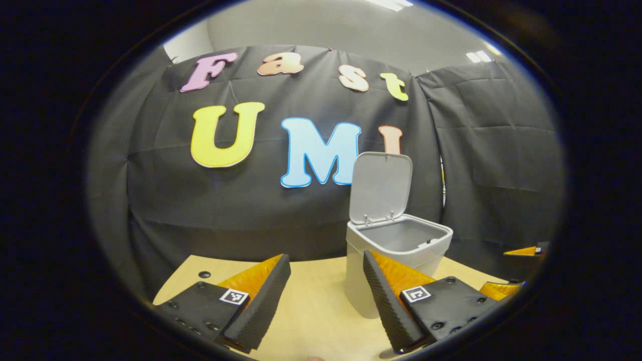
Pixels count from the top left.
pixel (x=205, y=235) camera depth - 0.57 metres
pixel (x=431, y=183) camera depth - 0.89 metres
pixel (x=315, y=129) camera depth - 0.67 metres
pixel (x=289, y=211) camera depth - 0.64 metres
